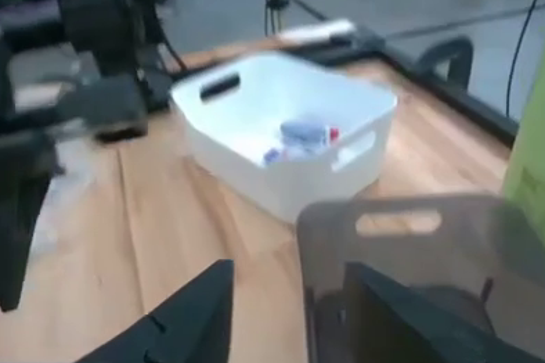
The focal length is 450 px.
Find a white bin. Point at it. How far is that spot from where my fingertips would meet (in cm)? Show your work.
Where the fingertips would meet: pixel (298, 277), depth: about 10.9 cm
White bin: pixel (266, 89), depth: about 48.5 cm
Ahead = object depth - fingertip depth = 48.5 - 10.9 = 37.6 cm
Right of the fingertips: about 0.2 cm
Down from the fingertips: about -13.8 cm
Total distance = sqrt(ahead^2 + right^2 + down^2) = sqrt(37.6^2 + 0.2^2 + (-13.8)^2) = 40.1 cm
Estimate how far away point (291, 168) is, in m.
0.350
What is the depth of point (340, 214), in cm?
29.8
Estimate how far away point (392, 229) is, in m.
0.313
